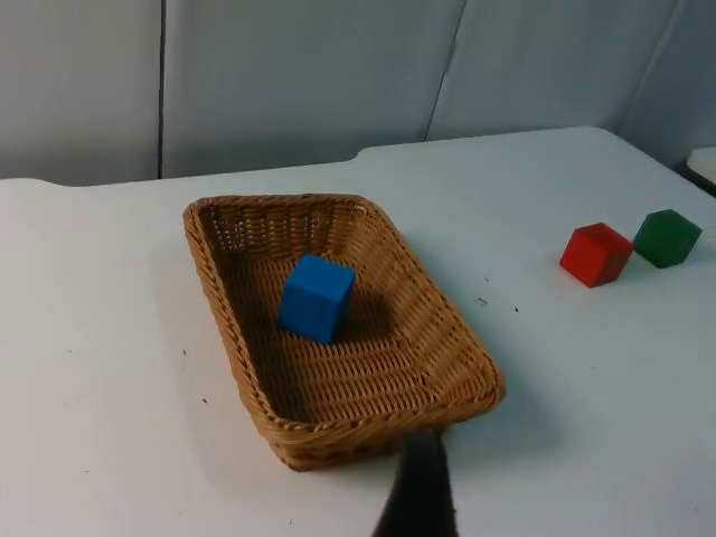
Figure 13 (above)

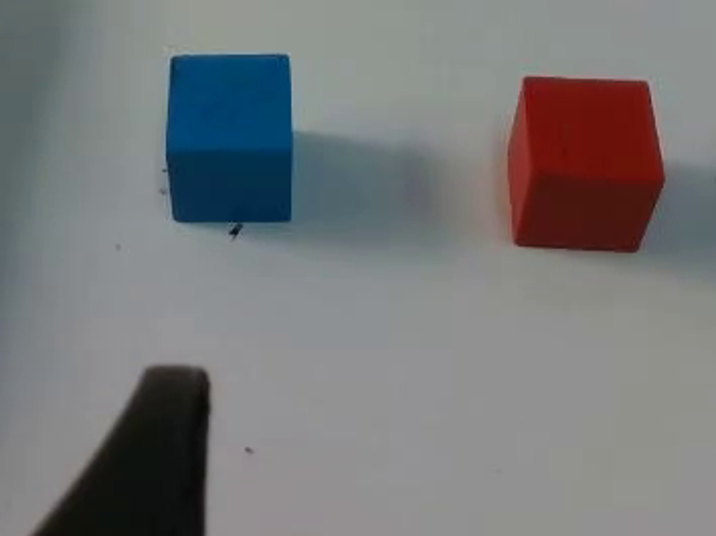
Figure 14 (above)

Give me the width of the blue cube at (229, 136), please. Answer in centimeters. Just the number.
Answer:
4.8
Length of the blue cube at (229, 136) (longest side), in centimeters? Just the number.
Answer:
6.8
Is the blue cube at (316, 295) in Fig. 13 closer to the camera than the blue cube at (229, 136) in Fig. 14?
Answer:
nope
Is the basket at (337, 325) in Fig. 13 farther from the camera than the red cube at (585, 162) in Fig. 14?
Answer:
yep
